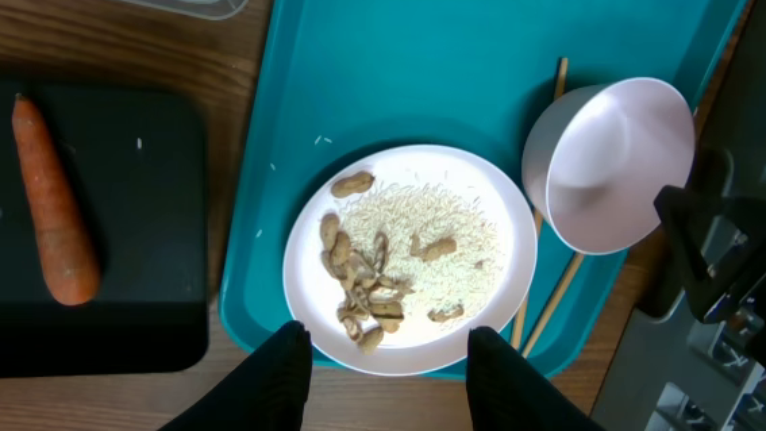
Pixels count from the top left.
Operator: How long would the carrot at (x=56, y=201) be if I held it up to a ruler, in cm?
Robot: ~12.3 centimetres
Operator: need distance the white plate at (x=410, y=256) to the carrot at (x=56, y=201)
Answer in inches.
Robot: ~8.8 inches
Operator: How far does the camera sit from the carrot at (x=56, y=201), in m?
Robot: ~0.257 metres
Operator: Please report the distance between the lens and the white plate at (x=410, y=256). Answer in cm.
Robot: ~31.4 centimetres
